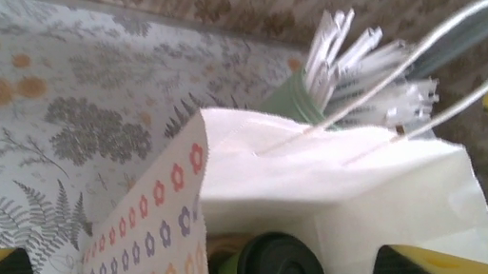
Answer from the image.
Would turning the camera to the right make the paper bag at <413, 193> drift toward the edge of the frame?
No

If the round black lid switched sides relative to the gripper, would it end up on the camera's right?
No

